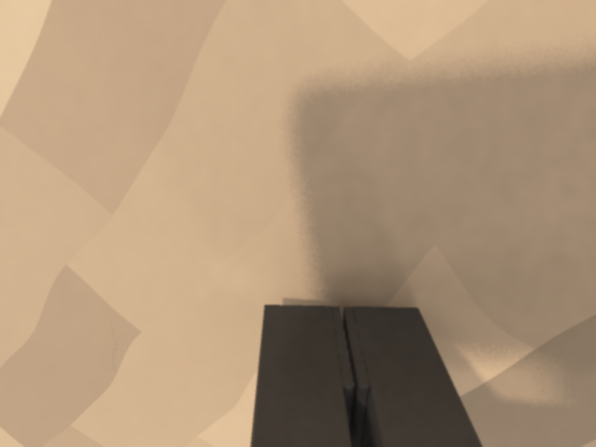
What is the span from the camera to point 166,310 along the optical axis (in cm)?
9.7

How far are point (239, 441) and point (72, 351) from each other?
4.8 centimetres

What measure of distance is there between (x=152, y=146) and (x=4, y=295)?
6.4 cm

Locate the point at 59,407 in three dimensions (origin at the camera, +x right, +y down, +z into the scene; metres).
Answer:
(-0.068, 0.052, 0.127)

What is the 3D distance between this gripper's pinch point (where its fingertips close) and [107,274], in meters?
0.05

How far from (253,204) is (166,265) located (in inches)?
1.01

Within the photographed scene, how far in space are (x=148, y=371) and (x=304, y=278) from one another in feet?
0.17

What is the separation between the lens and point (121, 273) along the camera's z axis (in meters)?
0.10

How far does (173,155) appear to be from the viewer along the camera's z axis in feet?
0.26

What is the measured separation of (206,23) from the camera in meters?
0.07

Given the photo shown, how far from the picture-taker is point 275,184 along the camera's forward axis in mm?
75

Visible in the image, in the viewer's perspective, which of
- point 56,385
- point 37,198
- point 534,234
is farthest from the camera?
point 56,385

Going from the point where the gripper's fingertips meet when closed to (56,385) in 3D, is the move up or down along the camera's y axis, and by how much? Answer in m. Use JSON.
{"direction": "down", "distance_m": 0.023}

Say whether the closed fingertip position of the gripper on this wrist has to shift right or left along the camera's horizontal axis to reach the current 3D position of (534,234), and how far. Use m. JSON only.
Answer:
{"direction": "right", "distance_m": 0.028}

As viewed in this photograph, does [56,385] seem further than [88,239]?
Yes

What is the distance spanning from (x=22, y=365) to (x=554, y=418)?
12.9cm

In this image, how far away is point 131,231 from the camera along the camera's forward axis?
0.291 feet

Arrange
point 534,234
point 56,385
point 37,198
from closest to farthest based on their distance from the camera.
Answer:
point 534,234 → point 37,198 → point 56,385

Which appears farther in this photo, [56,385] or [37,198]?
[56,385]

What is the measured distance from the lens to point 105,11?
0.07 meters

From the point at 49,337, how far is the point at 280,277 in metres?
0.07

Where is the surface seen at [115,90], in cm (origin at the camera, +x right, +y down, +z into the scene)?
(-3.1, -2.2, 7.5)

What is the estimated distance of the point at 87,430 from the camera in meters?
0.13

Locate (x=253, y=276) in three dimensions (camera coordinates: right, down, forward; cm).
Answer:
(-0.8, 1.0, 8.6)

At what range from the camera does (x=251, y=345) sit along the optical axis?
94mm

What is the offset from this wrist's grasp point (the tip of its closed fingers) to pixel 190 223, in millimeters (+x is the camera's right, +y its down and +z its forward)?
(-28, -21, 3)
